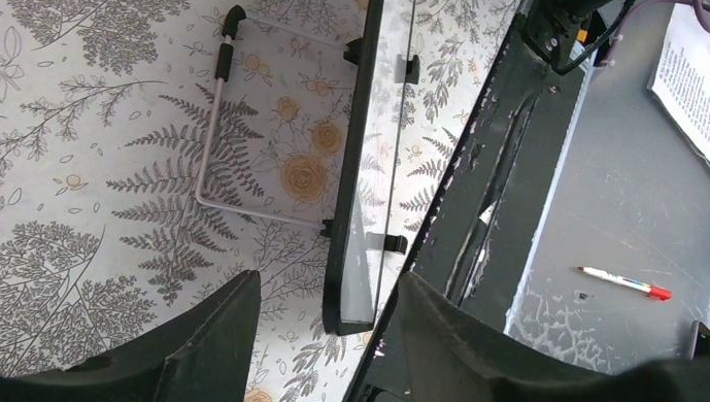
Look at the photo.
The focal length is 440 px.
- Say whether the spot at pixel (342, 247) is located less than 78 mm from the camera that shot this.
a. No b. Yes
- a. No
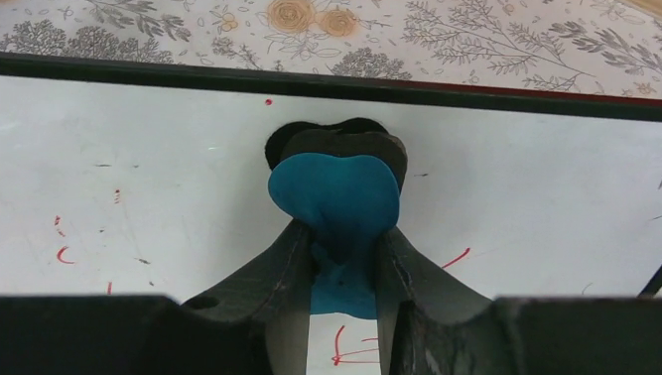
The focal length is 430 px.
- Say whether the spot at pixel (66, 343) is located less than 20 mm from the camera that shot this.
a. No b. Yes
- a. No
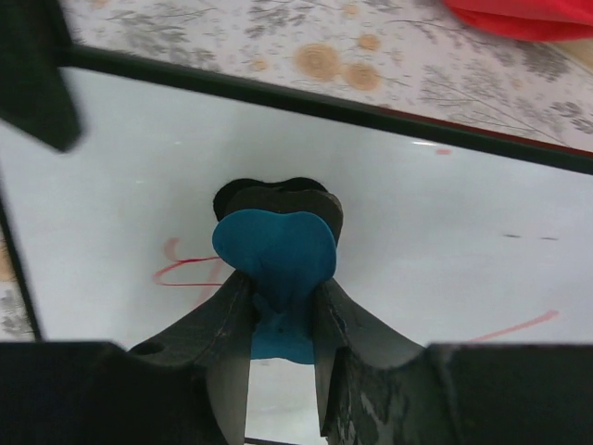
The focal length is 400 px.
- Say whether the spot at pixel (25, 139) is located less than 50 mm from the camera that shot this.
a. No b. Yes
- a. No
